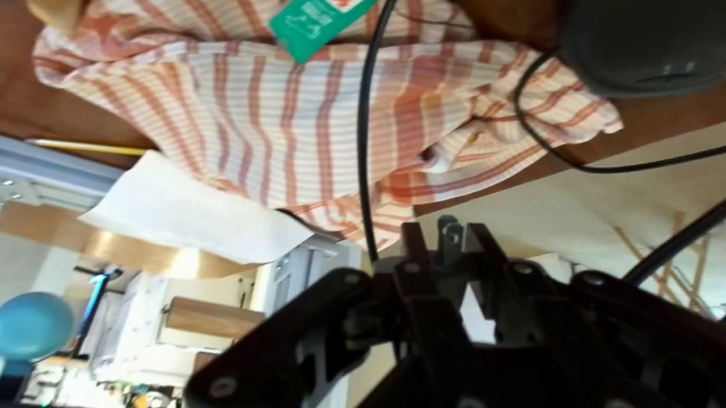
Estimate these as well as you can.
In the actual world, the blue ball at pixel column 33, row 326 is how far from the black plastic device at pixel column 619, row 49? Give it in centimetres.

Approx. 54.6 cm

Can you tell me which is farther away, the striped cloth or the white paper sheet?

The white paper sheet

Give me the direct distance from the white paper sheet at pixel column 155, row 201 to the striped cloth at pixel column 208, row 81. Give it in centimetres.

Approx. 24.1 cm

